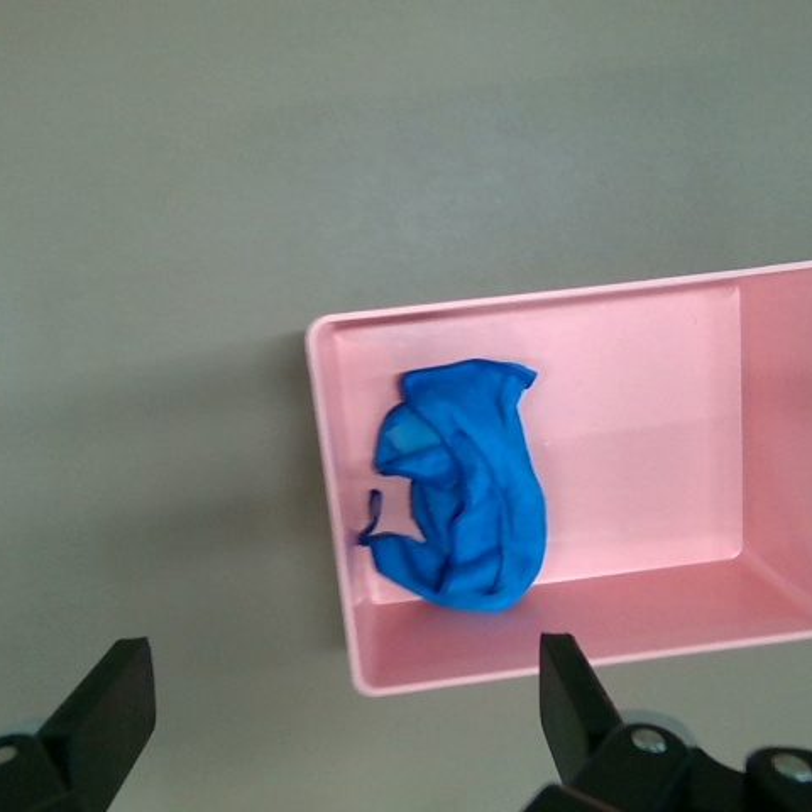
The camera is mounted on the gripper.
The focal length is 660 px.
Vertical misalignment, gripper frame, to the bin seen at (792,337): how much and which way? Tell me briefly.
Around 75 millimetres up, I think.
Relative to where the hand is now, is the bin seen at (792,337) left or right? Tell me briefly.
The bin seen at (792,337)? right.
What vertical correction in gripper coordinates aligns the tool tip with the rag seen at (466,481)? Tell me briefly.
Move 26 millimetres down.
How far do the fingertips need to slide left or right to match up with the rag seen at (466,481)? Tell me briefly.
Around 67 millimetres to the right.
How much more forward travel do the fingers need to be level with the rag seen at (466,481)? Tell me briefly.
Approximately 297 millimetres.
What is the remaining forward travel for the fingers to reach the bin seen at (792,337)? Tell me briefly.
278 millimetres ahead.
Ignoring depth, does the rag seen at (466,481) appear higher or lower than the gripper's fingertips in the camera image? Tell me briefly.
In the camera image, the rag seen at (466,481) appears higher than the gripper's fingertips.
